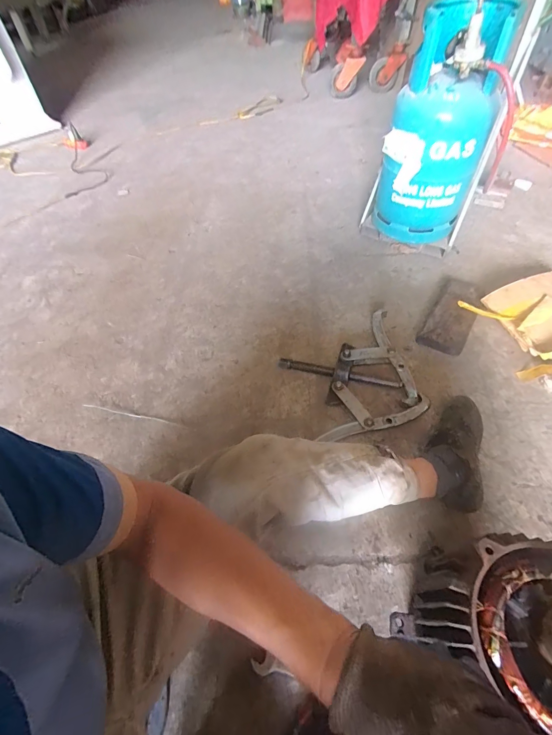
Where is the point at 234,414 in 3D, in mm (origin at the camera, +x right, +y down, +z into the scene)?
(-108, 123, 857)

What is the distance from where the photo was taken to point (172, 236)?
1.42 meters

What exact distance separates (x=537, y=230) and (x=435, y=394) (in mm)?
929

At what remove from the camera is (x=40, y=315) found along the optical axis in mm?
1168

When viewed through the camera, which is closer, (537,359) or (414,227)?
(537,359)

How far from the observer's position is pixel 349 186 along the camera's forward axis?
1.51m

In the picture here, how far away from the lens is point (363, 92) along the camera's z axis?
7.364 ft

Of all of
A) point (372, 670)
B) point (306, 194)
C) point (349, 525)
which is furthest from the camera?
point (306, 194)

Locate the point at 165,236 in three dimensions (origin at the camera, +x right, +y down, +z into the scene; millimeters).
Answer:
(-477, -567, 1420)

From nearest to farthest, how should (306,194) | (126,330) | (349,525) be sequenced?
1. (349,525)
2. (126,330)
3. (306,194)

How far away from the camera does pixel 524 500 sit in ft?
2.29

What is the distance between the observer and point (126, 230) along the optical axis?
1542 mm

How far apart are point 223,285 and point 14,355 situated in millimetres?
716

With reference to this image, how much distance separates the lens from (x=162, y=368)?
3.187 feet

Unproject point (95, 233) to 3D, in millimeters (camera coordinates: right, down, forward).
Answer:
(-815, -607, 1487)

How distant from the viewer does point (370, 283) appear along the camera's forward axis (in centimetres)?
114.9

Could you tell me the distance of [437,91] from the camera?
87.8 cm

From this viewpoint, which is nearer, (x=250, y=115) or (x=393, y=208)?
(x=393, y=208)

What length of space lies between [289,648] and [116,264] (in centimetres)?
136.0

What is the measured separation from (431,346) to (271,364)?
0.46 metres

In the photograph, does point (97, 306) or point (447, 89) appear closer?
point (447, 89)

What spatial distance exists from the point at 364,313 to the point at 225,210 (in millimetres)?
911

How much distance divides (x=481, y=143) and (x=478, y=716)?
47.43 inches
